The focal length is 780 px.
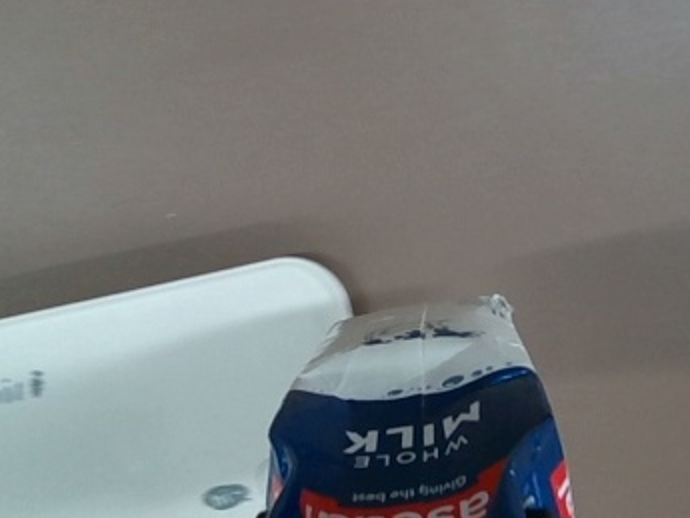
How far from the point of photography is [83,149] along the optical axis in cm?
45.7

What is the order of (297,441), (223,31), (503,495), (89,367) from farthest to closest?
(89,367) → (223,31) → (297,441) → (503,495)

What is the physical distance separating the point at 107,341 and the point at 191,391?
0.184ft

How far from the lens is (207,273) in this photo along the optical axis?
1.516ft

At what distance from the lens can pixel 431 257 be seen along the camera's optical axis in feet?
1.468

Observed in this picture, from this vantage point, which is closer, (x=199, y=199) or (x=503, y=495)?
(x=503, y=495)

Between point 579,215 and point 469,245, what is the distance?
0.216 ft

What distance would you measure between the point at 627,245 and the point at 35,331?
34.8 cm

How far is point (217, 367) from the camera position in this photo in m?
0.468

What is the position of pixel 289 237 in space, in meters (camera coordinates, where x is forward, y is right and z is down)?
(0.454, -0.031, -0.013)

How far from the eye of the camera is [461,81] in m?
0.428

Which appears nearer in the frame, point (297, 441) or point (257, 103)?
point (297, 441)

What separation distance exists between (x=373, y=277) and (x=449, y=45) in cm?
13.8

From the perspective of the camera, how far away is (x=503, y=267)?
0.444m

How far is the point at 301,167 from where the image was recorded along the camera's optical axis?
446 mm

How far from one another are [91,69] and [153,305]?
135mm

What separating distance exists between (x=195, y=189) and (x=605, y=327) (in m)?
0.251

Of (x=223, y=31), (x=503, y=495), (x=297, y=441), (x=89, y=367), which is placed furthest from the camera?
(x=89, y=367)

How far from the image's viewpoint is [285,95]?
44.0 cm

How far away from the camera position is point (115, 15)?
1.449ft

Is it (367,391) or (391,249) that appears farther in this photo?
(391,249)

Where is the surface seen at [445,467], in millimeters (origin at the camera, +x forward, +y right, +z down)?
(133, 17, 36)

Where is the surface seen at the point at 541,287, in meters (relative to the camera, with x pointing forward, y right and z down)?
(0.444, 0.115, 0.016)
